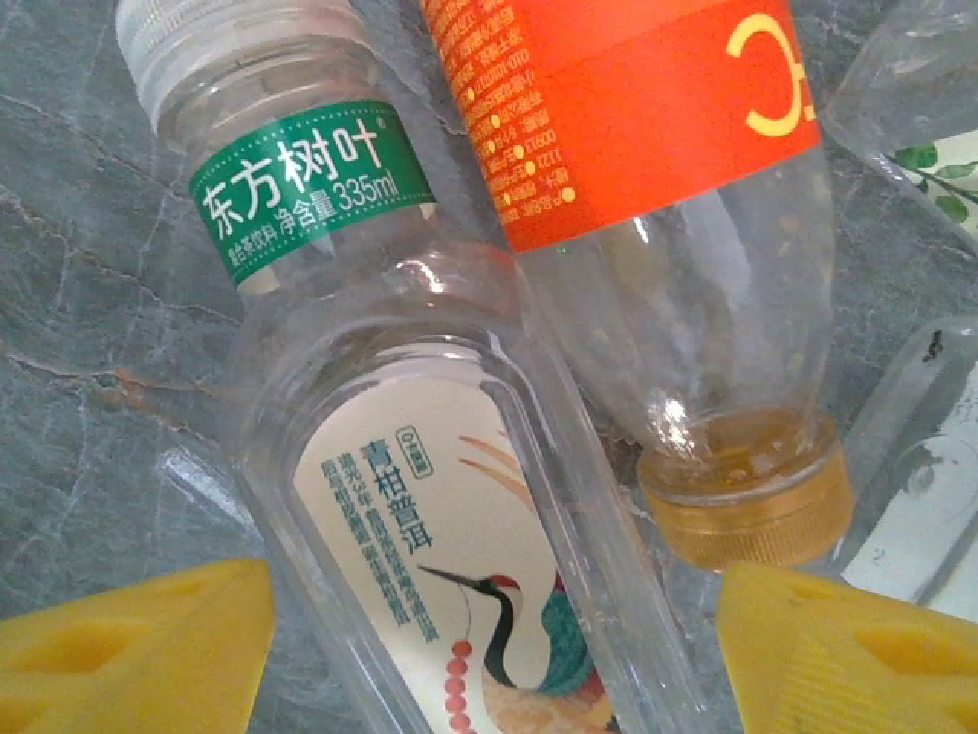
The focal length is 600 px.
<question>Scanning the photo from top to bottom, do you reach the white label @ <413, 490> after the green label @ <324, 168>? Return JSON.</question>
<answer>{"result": "yes"}</answer>
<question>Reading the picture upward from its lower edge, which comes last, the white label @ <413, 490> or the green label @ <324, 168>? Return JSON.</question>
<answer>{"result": "the green label"}</answer>
